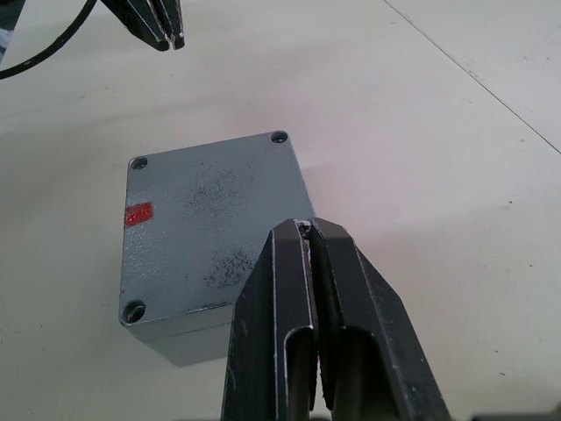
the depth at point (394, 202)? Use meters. About 0.192 meters
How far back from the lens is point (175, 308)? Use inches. About 4.3 inches
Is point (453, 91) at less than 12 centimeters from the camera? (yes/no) No
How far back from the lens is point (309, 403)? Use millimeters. About 63 millimeters
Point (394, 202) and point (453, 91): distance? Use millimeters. About 123 millimeters
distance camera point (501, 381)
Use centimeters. About 13.3 centimeters
